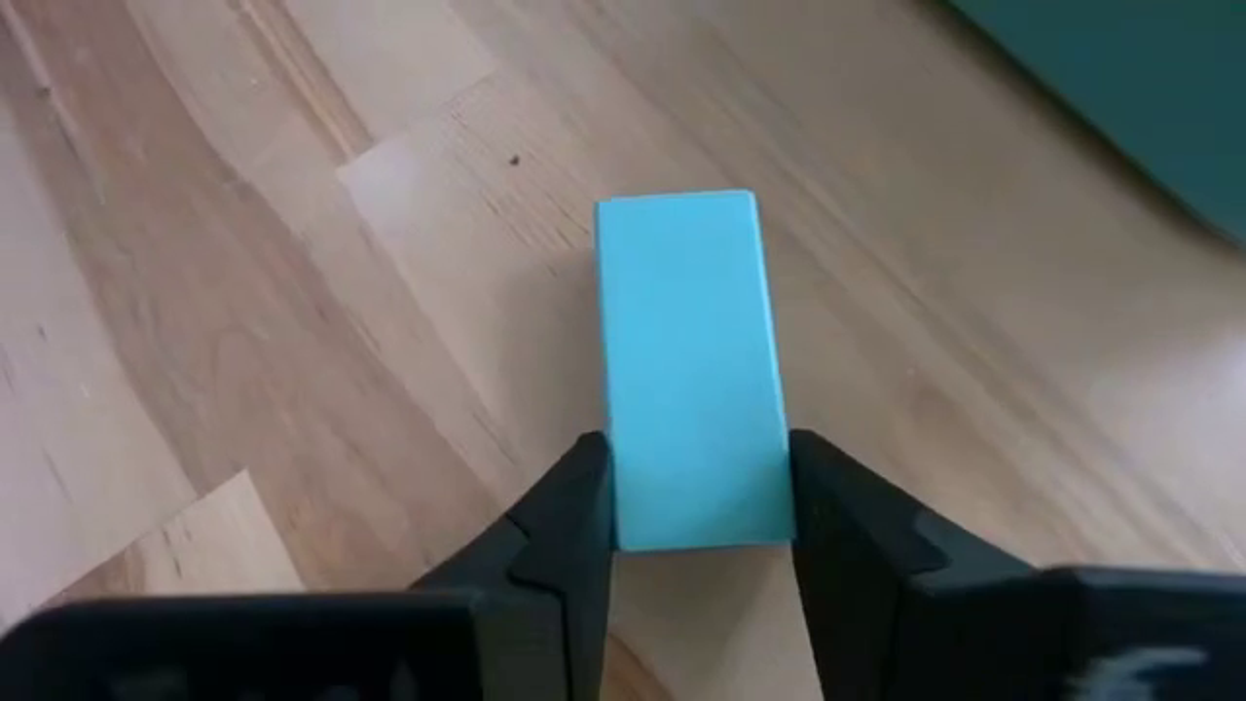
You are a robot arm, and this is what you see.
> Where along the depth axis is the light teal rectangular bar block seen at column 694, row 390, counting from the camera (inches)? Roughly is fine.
4 inches
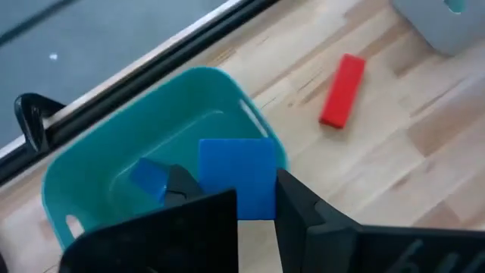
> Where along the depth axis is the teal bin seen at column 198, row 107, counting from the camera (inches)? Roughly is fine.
12 inches
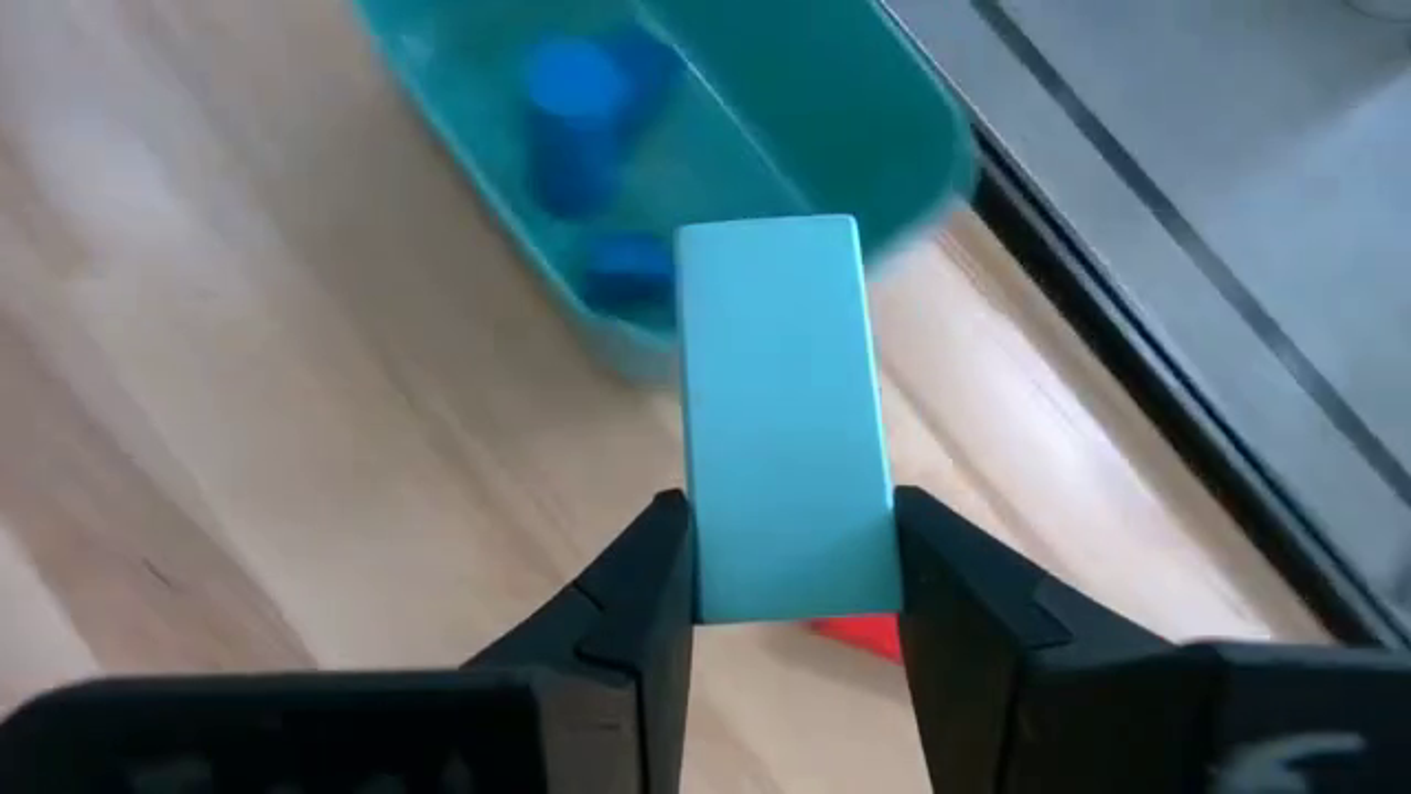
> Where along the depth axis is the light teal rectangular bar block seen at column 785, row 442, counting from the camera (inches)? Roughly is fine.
4 inches
